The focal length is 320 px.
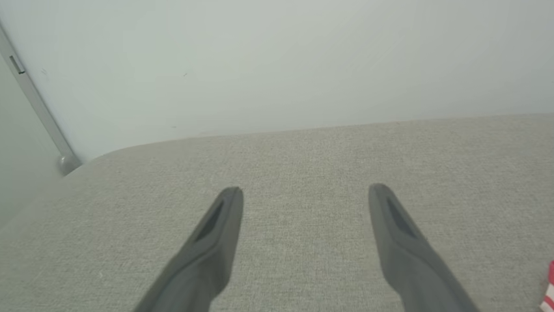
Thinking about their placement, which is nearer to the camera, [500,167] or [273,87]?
[500,167]

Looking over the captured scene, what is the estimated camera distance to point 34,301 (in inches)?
10.15

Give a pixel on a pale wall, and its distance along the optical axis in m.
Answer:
(322, 32), 0.573 m

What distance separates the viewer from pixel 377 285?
0.20 metres

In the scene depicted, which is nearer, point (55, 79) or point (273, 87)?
point (273, 87)

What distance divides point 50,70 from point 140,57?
222mm

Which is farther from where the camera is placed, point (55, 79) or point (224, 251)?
point (55, 79)

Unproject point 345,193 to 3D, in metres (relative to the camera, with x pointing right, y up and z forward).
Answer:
(0.065, -0.035, 0.291)

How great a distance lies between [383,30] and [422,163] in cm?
33.2

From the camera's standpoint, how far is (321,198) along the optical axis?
291 mm

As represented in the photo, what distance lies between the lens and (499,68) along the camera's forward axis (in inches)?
20.98

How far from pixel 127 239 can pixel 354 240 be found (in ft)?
0.66

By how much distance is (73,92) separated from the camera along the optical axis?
0.76m

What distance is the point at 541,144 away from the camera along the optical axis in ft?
0.99

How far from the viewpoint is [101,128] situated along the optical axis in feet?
2.60

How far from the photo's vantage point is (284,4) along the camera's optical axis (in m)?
0.56

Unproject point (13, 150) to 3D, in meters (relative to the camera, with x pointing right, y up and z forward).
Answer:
(-0.541, 0.010, 0.717)

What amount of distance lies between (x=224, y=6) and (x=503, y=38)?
494mm
